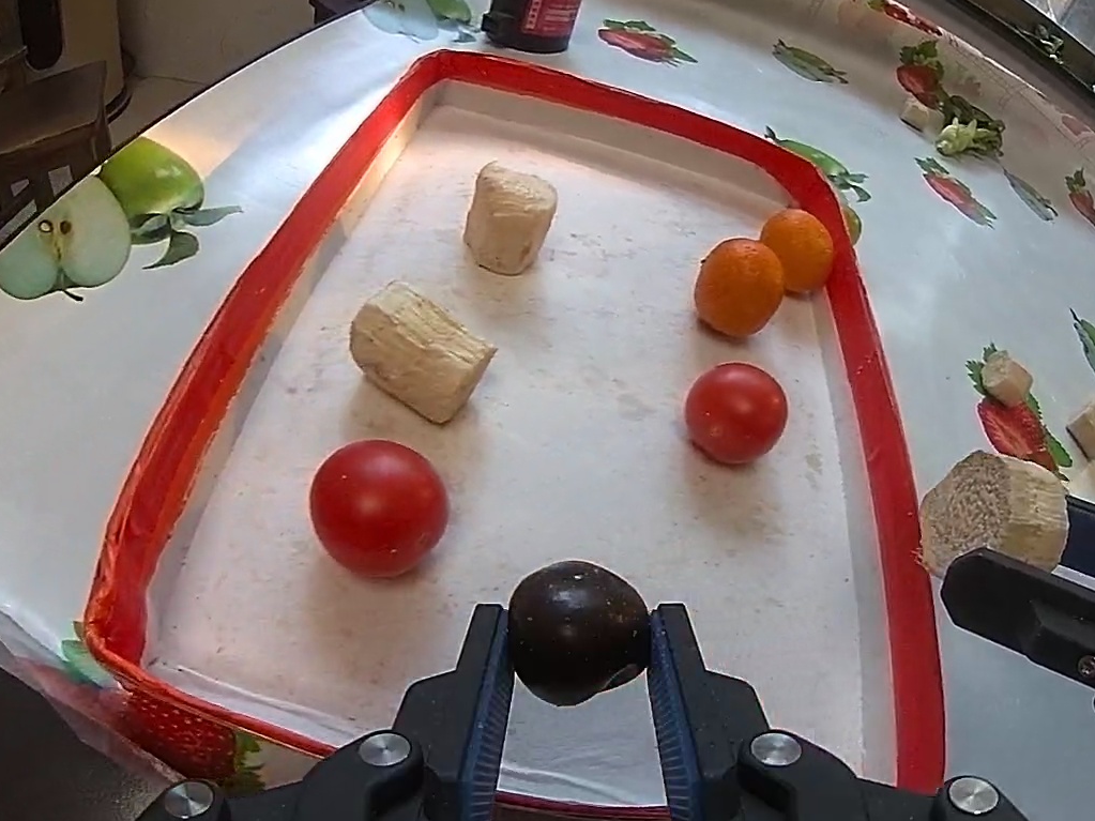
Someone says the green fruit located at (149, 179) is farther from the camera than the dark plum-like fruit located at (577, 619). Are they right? yes
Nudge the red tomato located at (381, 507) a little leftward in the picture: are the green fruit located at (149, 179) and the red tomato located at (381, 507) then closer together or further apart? closer together
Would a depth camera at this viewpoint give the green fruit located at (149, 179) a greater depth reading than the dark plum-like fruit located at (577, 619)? yes
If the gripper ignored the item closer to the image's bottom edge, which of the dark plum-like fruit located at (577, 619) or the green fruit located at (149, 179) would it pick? the green fruit
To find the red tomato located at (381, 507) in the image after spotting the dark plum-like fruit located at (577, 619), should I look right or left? left
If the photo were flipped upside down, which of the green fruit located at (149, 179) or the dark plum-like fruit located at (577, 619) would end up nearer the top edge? the dark plum-like fruit
